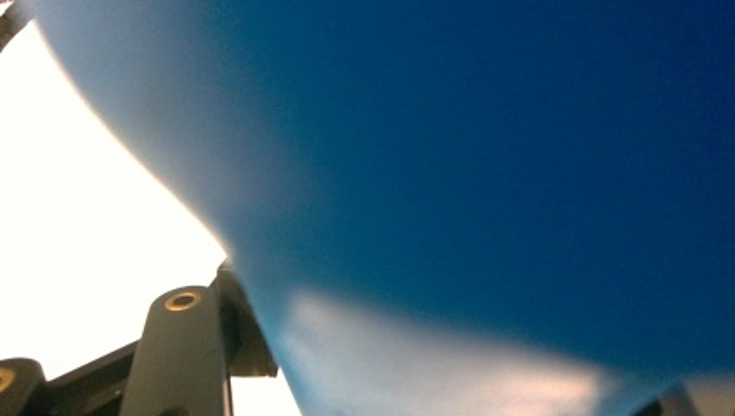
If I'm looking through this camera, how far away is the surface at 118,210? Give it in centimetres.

21.6

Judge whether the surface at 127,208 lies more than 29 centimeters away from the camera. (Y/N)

N

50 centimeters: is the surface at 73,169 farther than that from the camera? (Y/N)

N

